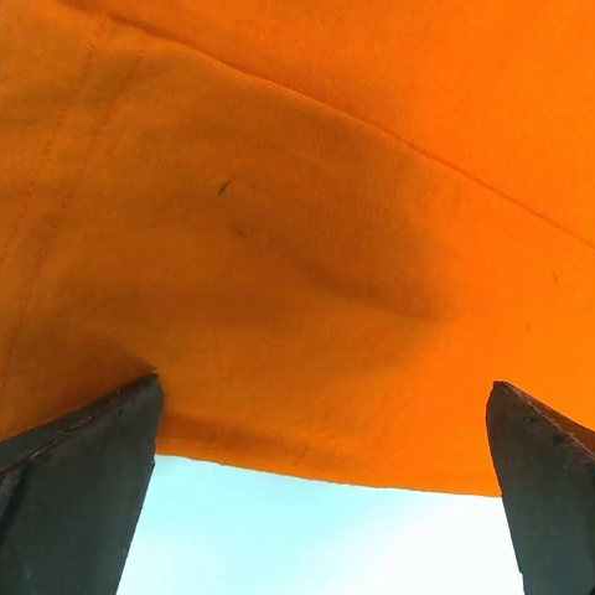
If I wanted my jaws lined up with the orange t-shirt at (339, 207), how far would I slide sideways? Estimate: 0.4 centimetres right.
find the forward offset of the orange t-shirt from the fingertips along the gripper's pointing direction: 3.2 centimetres more.
